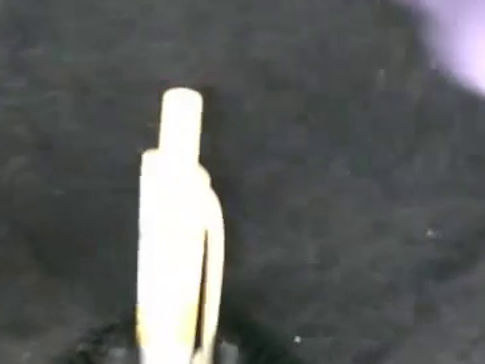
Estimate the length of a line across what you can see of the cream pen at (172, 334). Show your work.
True size ≈ 1.5 cm
Opposite edges: (136, 334), (215, 336)
Size in the image = √((215 − 136)² + (336 − 334)²) = 79 px
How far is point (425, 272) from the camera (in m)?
0.108
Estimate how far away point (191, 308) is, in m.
0.110
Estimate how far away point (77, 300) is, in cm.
11.6
